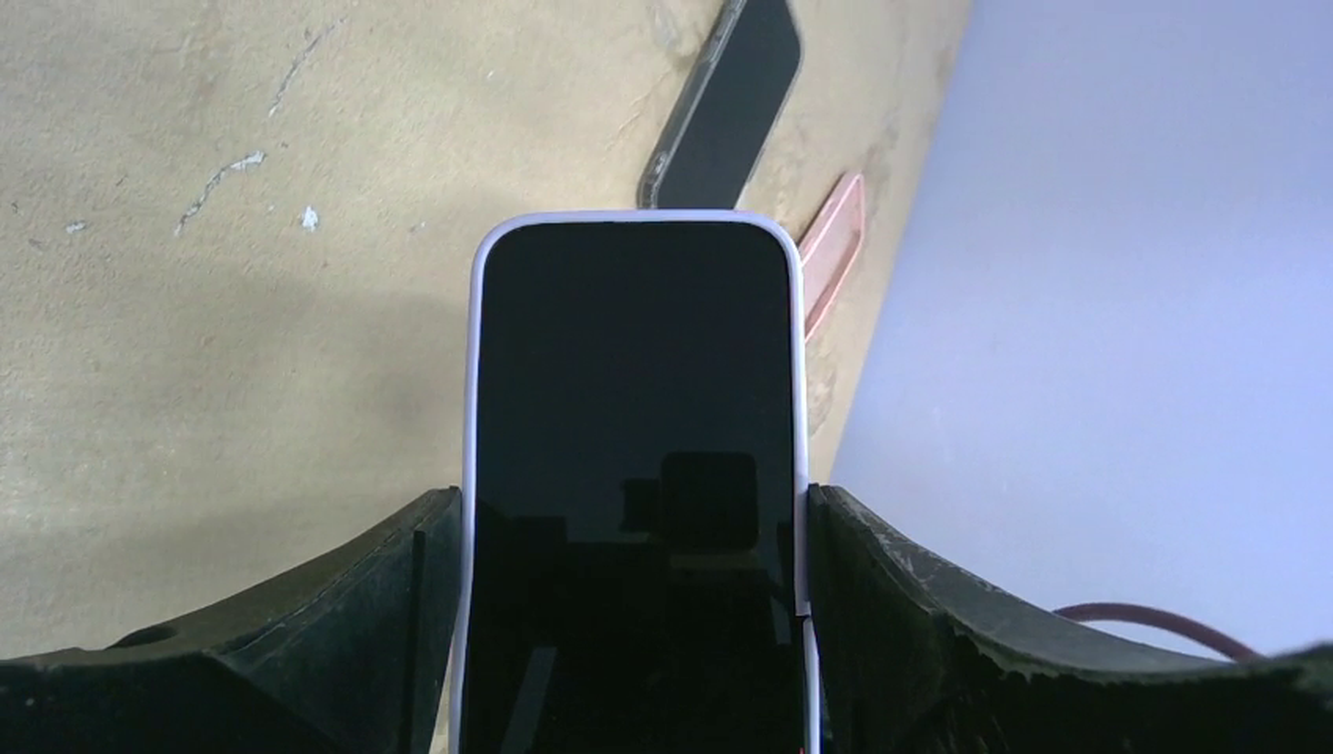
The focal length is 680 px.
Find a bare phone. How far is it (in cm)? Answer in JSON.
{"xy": [635, 644], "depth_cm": 14.2}
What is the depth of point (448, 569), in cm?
12.3
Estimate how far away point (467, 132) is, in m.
0.229
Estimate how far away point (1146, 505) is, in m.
0.621
